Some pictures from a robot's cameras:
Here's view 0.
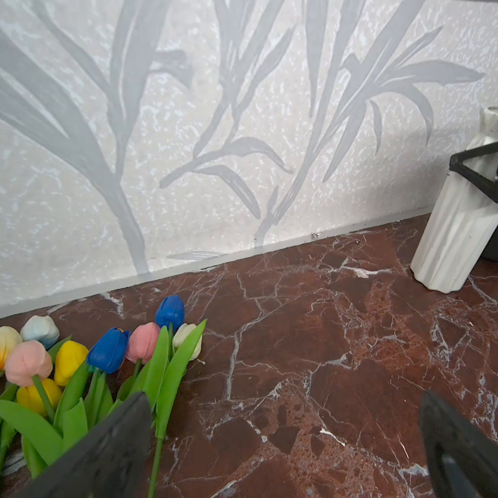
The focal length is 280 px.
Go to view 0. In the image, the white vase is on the right.
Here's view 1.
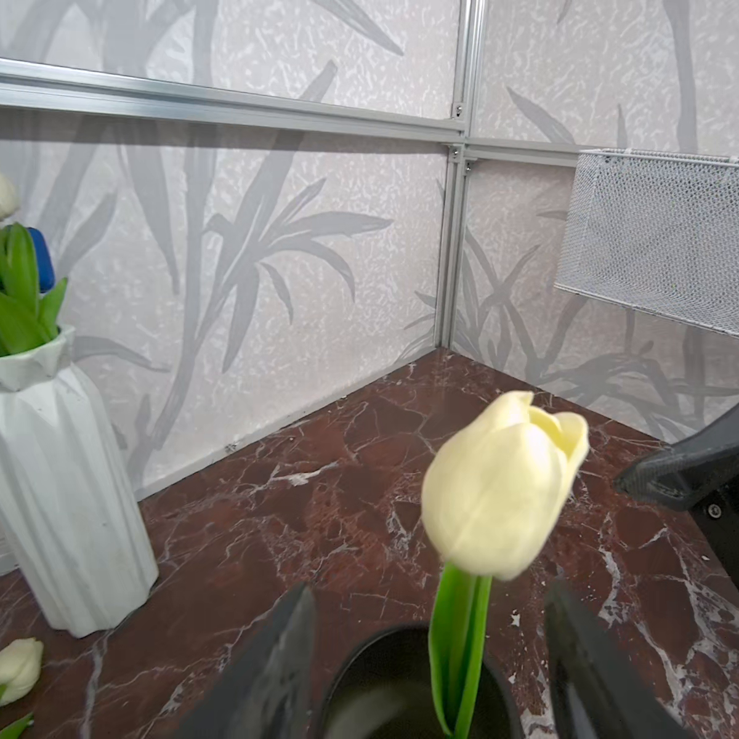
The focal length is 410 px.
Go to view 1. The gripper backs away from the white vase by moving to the right.
